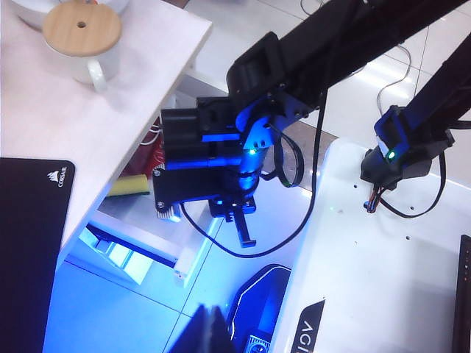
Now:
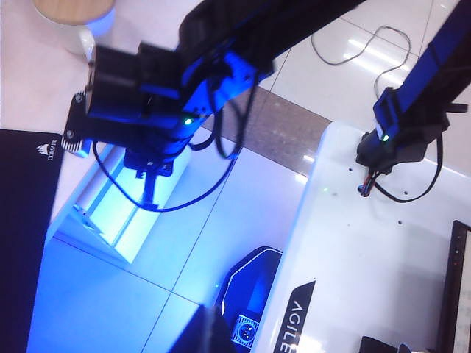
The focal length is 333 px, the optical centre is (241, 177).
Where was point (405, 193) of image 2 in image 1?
[412, 208]
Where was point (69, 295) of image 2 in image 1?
[79, 318]
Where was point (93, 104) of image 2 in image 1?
moved
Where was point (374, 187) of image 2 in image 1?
[379, 203]
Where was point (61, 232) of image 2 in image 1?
[71, 255]
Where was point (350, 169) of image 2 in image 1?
[355, 186]
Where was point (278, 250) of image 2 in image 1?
[287, 267]
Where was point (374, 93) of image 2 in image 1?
[378, 107]
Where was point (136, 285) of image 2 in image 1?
[145, 307]
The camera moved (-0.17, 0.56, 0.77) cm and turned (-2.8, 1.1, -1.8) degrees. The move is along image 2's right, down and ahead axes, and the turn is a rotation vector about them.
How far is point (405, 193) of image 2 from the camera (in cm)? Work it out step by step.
Match in image 1: (412, 208)
Lens distortion: small
Without the rotation = (412, 208) rotated by (2.8, -1.1, 1.8) degrees = (403, 197)
Parallax in y = 197 - 193 = 4 px, too small to triangulate
Depth ≈ 52.3 cm
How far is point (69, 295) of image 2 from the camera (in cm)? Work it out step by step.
Match in image 1: (79, 318)
Lens distortion: small
Without the rotation = (79, 318) rotated by (2.8, -1.1, 1.8) degrees = (70, 295)
Parallax in x = 70 - 69 = 1 px, too small to triangulate
Depth ≈ 103.9 cm
